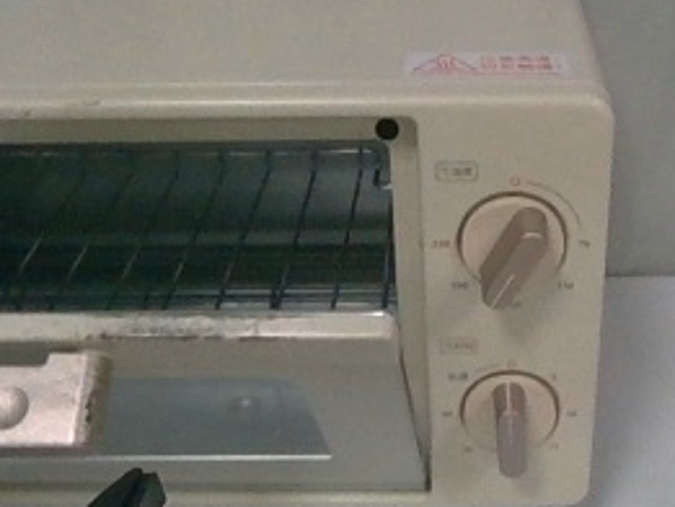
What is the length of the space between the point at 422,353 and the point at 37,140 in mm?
151

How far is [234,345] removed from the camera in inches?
12.92

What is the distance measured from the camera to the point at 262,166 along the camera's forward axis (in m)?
0.545

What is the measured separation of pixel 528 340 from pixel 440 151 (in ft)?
0.266

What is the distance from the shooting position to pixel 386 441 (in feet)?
1.286

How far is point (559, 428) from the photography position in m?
0.388

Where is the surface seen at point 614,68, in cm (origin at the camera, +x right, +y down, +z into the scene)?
(14.4, -9.7, 52.4)

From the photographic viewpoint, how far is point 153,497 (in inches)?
4.01

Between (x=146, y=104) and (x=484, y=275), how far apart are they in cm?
12.4

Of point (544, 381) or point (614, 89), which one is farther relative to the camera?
point (614, 89)

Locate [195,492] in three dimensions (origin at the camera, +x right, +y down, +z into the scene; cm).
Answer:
(-5.7, 9.7, 42.8)

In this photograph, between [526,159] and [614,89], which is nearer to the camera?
[526,159]

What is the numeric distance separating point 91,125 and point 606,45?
287 millimetres

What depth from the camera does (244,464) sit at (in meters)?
0.411

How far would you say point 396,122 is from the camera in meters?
0.330

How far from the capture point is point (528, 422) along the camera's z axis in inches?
15.26

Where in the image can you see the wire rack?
[96, 247]
